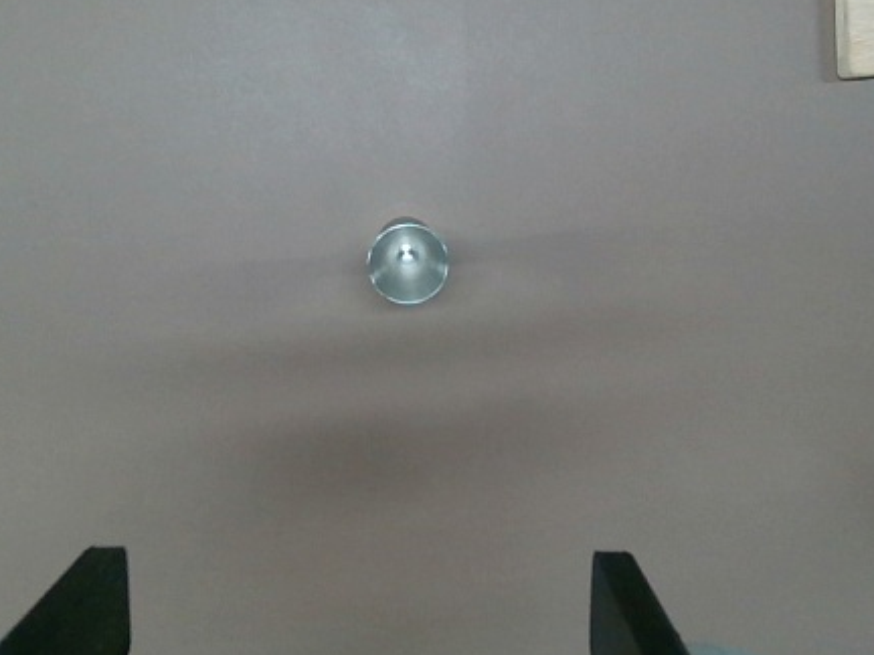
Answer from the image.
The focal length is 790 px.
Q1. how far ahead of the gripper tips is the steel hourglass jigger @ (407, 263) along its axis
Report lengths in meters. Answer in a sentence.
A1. Depth-wise, along the approach, the steel hourglass jigger @ (407, 263) lies in front of the fingers by 0.391 meters.

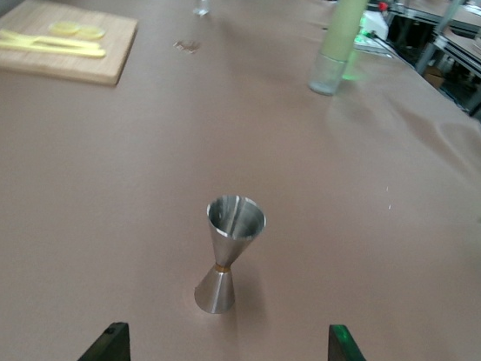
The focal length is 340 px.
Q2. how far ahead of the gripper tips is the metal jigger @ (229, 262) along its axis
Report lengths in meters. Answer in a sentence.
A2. Depth-wise, along the approach, the metal jigger @ (229, 262) lies in front of the fingers by 0.138 meters.

